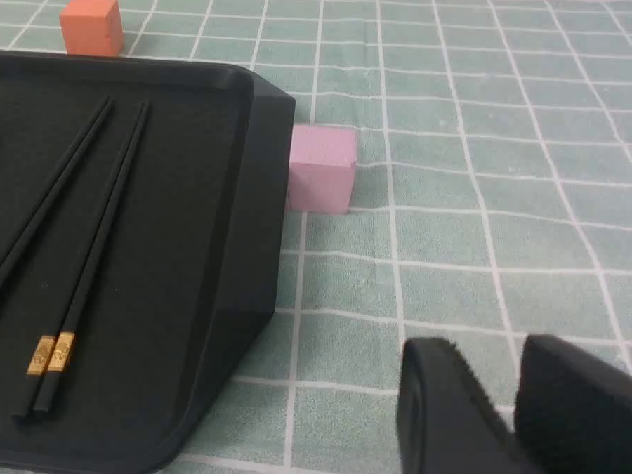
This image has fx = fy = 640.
Question: For a person standing where the camera is and facing the same way, which hand, left or right, is nearer to the black tray near [183, 295]?
Answer: left

Question: If only the right half of the picture were kept, would the part of the black tray near [183, 295] be cropped out?
Answer: yes

